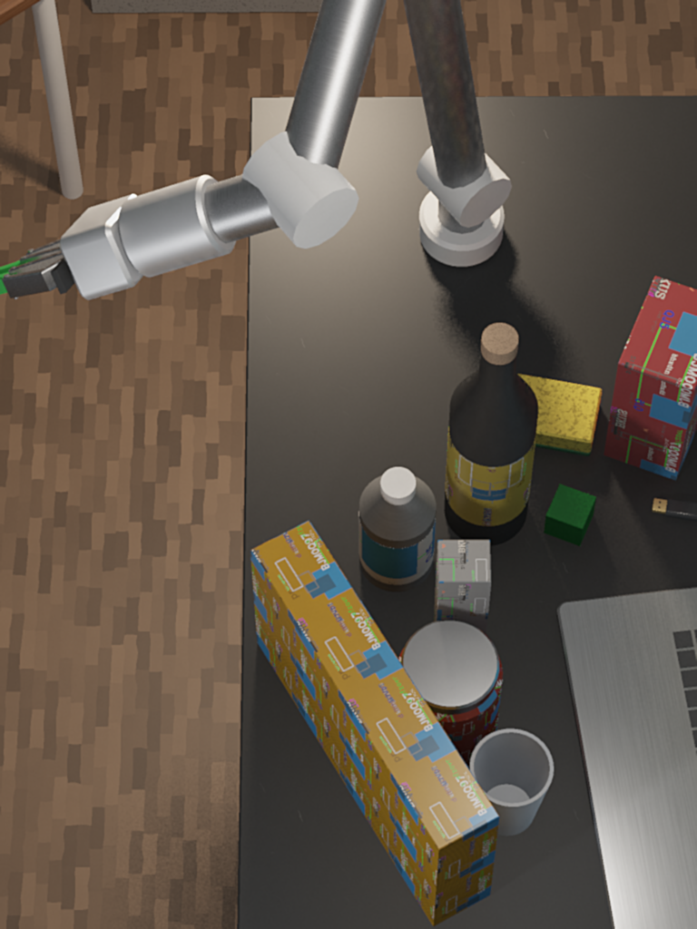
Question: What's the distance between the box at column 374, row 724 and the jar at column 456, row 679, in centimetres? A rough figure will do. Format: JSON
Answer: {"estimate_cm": 11}

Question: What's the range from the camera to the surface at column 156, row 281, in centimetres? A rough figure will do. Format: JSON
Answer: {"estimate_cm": 370}

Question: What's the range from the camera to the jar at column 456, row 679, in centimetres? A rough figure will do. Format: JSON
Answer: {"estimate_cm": 237}

